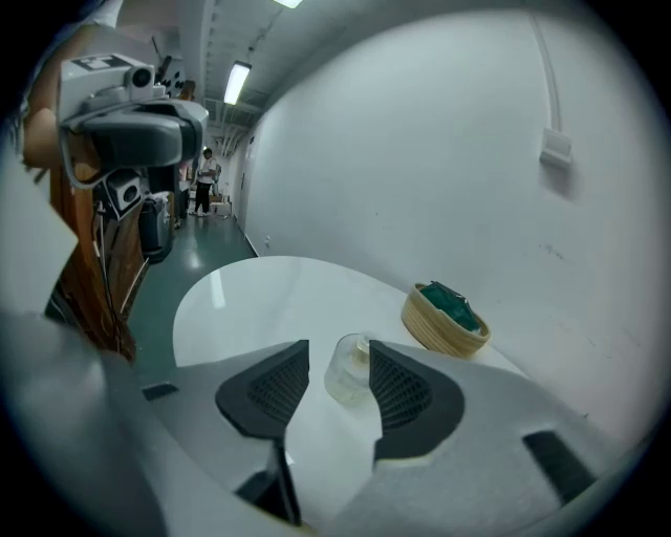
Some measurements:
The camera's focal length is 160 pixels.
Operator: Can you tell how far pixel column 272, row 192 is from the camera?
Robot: It's about 1555 mm away.
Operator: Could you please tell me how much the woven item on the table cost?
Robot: Sorry, the photo doesn't show its price.
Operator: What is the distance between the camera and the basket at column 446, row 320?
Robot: Roughly 282 mm from the viewpoint.
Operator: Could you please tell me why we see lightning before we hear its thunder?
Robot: Light travels much faster than sound, so the flash reaches us first.
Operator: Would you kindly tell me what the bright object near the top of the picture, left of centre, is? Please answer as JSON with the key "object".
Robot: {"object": "ceiling light"}
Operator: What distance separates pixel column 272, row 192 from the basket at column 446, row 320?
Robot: Around 1818 mm.
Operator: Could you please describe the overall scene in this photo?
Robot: The view looks past a gripper's two dark, textured fingertips toward a white, rounded table beside a plain white wall. On the table are a clear container and a woven basket with something dark green in it. To the left, there is some grey and white equipment, and a person stands farther down a corridor with a green floor.
